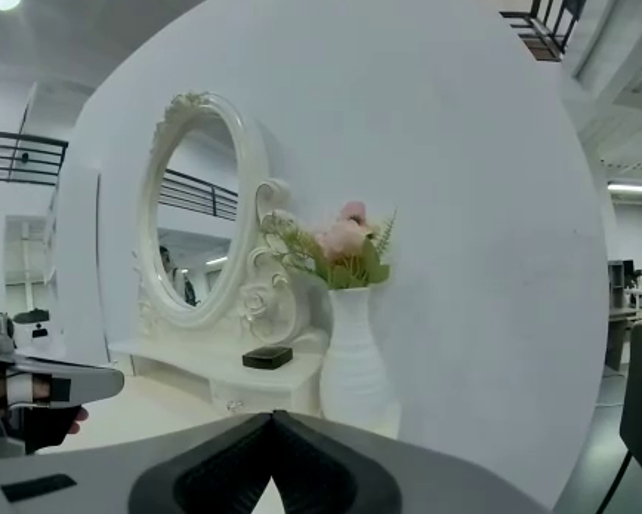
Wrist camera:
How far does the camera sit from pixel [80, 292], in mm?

781 millimeters

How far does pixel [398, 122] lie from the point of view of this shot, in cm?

40.8 centimeters

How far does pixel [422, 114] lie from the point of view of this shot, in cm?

39.4 centimeters

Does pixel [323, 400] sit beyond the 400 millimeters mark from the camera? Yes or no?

no

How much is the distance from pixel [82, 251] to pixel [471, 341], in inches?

65.5 inches

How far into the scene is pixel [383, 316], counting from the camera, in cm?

38.6 centimeters

